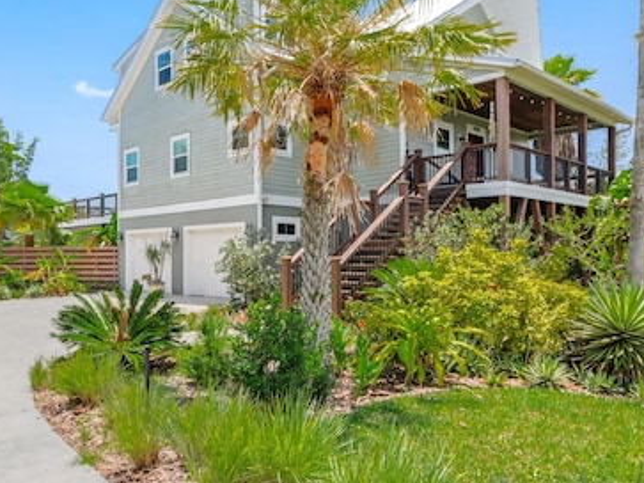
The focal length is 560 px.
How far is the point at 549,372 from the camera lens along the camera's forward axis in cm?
797

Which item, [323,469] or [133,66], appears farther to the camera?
[133,66]

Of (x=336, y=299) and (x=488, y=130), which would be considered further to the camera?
(x=488, y=130)

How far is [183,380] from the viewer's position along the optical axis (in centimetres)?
708

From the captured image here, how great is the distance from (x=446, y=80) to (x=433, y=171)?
8.52 m

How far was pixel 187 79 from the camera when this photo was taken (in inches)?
289

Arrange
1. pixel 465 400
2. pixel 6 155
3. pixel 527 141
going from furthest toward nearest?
pixel 6 155 > pixel 527 141 > pixel 465 400

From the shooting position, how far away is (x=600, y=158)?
76.2 ft

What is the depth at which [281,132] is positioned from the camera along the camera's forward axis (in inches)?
647

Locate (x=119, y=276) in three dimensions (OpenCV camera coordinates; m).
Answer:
(-7.71, 1.31, 20.56)

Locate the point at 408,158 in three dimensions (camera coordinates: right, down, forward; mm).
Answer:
(2234, -2172, 14890)

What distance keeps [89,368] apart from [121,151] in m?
15.7

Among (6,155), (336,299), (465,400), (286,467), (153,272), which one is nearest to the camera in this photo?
(286,467)

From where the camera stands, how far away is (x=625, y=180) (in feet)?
46.3

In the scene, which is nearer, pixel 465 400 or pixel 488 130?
pixel 465 400

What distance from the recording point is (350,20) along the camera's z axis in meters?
6.82

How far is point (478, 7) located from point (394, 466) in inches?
713

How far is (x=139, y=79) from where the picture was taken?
19378mm

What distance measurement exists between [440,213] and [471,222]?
1418 mm

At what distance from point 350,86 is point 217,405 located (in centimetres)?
431

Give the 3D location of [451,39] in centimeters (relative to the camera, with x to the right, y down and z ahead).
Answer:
(157, -249, 702)

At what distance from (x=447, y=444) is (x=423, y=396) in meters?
1.85

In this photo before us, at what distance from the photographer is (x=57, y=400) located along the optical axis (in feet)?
20.7
